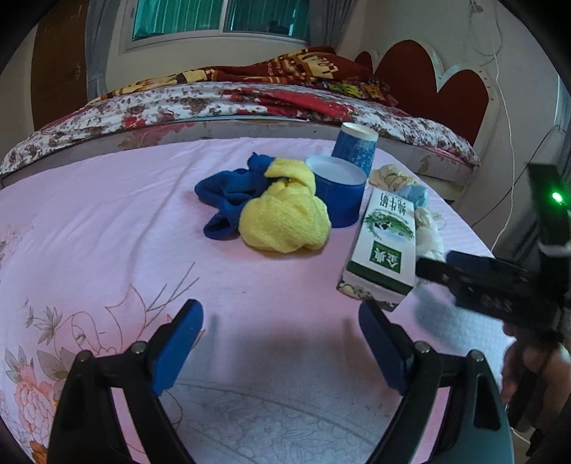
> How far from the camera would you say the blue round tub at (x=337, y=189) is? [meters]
0.198
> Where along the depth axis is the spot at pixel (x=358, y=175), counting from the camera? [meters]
0.212
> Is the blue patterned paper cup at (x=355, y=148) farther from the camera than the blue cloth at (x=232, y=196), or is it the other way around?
blue patterned paper cup
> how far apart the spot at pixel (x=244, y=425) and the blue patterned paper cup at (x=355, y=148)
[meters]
0.306
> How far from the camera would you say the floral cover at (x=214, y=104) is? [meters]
0.389
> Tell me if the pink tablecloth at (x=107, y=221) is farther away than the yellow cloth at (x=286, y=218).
yes
